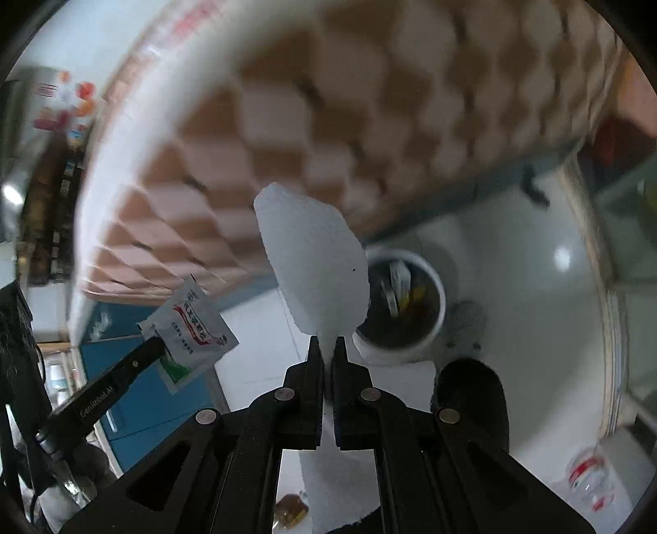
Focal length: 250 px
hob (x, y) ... Not in this picture.
the white-rimmed trash bin observed depth ... 543 mm.
pixel of the checkered tabletop ... (329, 103)
pale tiled floor pixel ... (534, 329)
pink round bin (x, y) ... No pink round bin in view.
